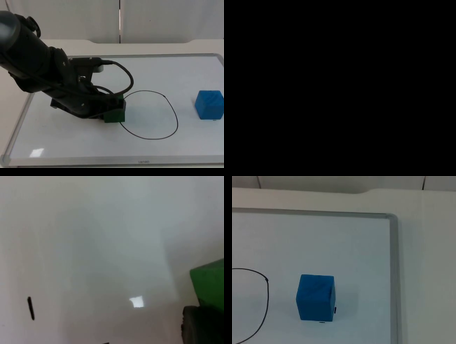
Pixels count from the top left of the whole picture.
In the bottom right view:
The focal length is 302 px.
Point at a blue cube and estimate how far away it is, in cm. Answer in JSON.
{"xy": [316, 297], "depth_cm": 42.7}
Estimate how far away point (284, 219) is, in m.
0.63
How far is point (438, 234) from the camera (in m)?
0.60
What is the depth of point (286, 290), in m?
0.50
